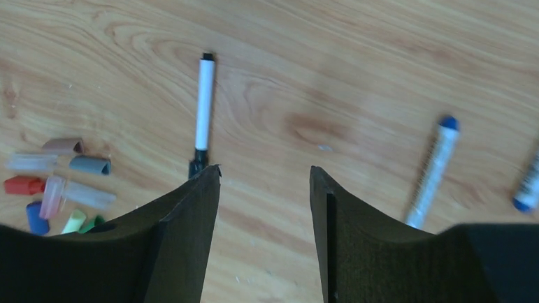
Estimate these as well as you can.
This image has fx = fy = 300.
**Question:** What's the straight-line gap from fingertip to the blue cap at (38, 223)? I need it in centimeters.
**Answer:** About 25.0cm.

**Question:** What's the straight-line gap from fingertip to the marker at (448, 128)? I need it in centimeters.
**Answer:** About 13.3cm.

